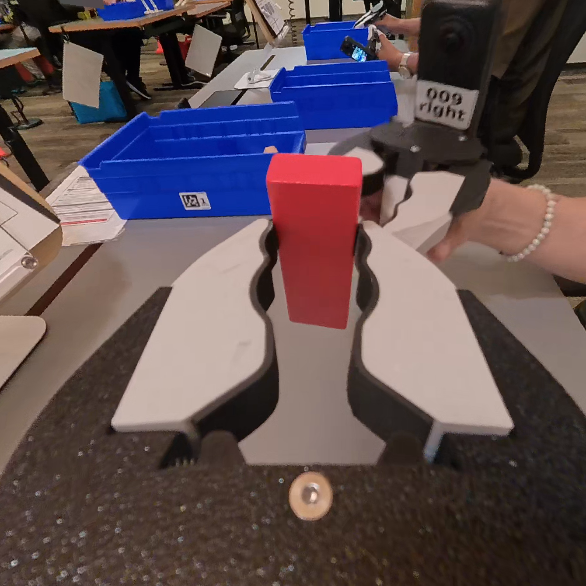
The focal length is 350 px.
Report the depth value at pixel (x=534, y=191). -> The camera is 284 mm from pixel (x=534, y=191).
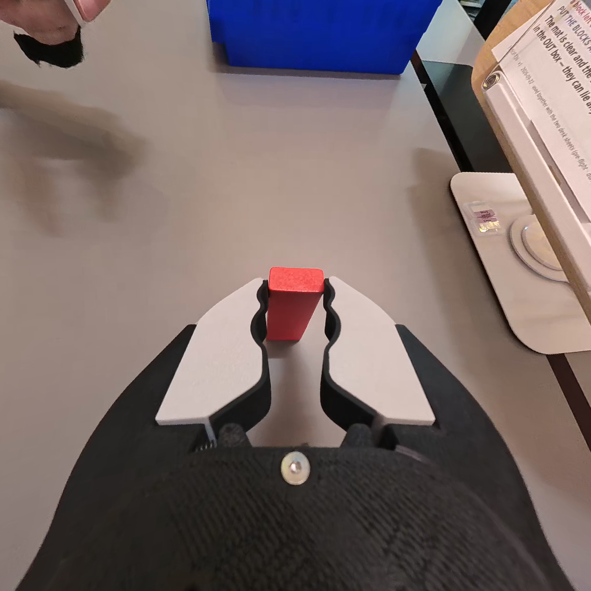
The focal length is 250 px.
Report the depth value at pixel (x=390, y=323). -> The camera is 94 mm from pixel (x=390, y=323).
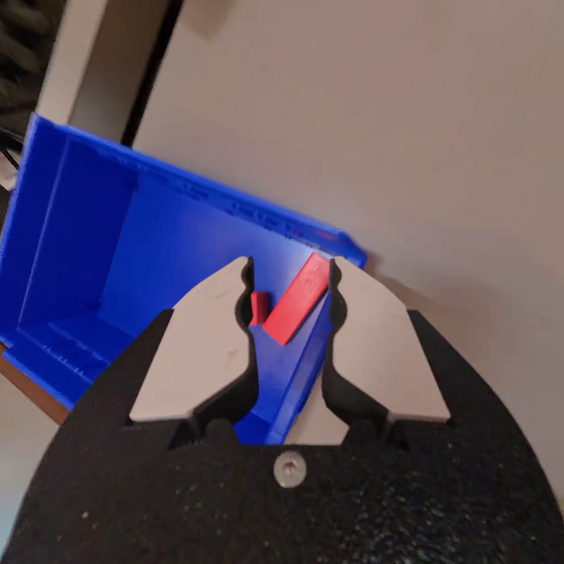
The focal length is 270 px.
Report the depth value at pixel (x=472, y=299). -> The camera is 220 mm from pixel (x=472, y=299).
